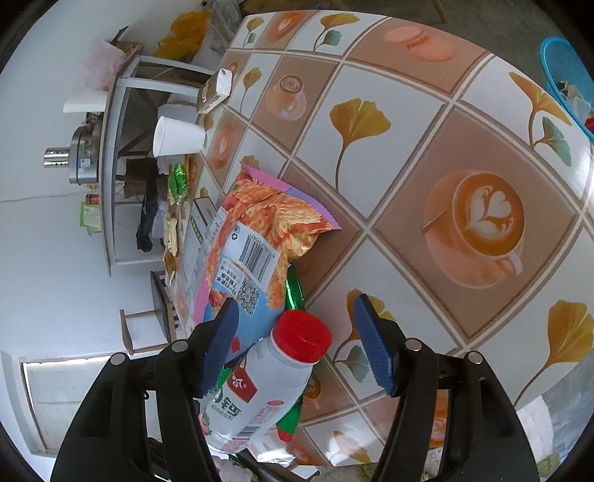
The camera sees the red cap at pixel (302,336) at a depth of 13.7 cm.
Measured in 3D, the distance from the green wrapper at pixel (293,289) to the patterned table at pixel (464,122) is 17.1 cm.
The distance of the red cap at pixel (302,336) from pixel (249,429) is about 10.8 cm.
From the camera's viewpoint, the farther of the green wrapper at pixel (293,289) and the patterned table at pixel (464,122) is the green wrapper.
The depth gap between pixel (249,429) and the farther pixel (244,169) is 8.7 cm.
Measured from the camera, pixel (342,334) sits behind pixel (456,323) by 6.2 cm.
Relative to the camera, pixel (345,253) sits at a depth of 15.4 cm.
